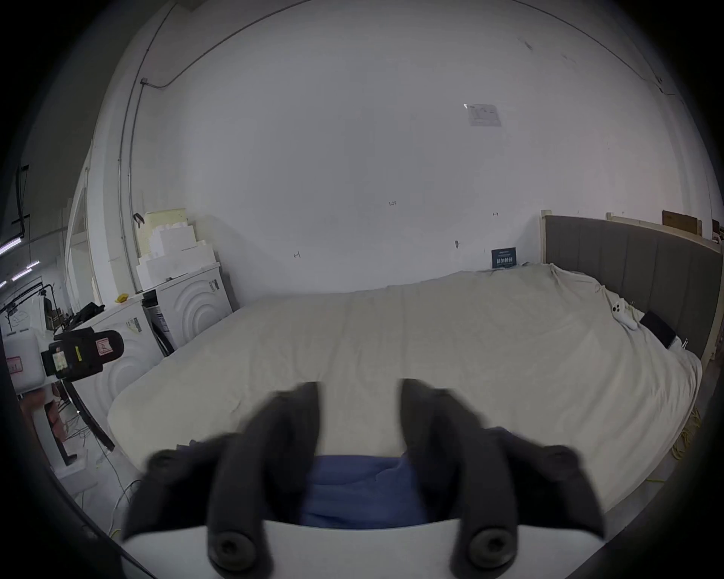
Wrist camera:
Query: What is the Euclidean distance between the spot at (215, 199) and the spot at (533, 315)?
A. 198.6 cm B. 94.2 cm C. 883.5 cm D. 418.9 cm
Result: A
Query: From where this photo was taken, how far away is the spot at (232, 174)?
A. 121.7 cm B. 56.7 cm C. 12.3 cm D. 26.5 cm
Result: A
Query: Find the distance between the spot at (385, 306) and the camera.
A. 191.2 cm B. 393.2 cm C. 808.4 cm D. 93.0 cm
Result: D
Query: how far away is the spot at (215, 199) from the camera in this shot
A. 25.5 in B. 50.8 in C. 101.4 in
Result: B
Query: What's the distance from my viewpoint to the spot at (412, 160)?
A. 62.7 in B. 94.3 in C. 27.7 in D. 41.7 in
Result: D
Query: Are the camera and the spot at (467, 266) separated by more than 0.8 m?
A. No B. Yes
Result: B
